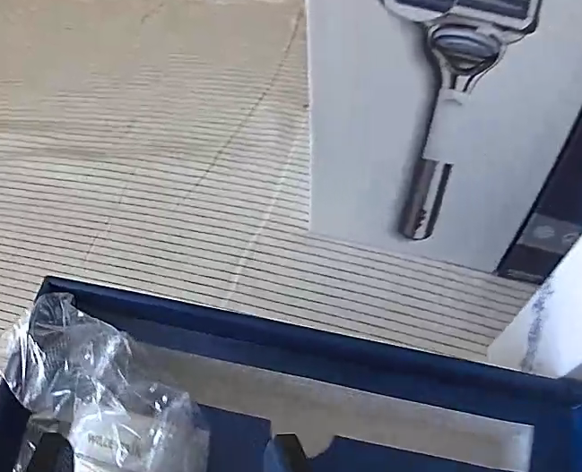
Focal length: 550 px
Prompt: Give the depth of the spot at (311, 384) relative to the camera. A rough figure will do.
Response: approx. 169 mm

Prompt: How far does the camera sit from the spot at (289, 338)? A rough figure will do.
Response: approx. 170 mm

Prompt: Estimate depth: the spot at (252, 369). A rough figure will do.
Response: approx. 172 mm

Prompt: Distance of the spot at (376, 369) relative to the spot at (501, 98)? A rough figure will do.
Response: approx. 102 mm

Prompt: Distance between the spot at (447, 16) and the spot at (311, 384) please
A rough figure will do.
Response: approx. 122 mm

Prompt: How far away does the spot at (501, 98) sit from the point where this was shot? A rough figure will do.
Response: approx. 182 mm

